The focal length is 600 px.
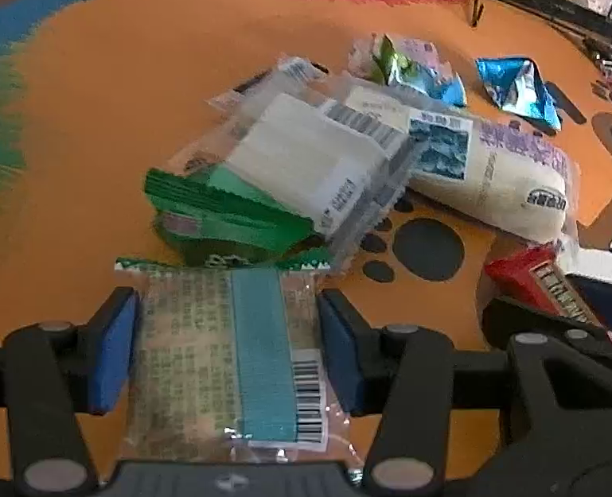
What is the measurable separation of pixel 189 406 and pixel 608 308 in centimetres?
16.5

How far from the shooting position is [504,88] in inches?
13.06

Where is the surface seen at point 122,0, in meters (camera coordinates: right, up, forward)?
(-0.114, 0.155, 0.337)

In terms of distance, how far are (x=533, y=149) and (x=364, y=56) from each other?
0.108m

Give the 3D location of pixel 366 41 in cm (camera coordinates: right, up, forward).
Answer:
(3.6, 11.5, 31.9)

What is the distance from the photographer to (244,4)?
1.205ft

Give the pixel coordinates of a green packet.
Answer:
[228, 207]

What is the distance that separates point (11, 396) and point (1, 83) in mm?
233

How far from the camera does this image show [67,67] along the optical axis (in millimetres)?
277

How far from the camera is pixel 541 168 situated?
0.252 metres

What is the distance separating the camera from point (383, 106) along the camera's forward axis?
0.265 m

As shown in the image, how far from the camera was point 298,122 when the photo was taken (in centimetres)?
22.7

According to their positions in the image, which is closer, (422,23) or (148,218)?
(148,218)

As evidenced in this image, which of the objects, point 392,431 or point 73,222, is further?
point 73,222

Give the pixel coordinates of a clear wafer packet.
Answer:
(315, 162)

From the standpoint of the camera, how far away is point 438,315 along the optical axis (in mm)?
223

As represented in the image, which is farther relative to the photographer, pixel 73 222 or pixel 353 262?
pixel 353 262

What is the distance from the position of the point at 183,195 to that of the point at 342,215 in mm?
58

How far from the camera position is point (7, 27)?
0.291m
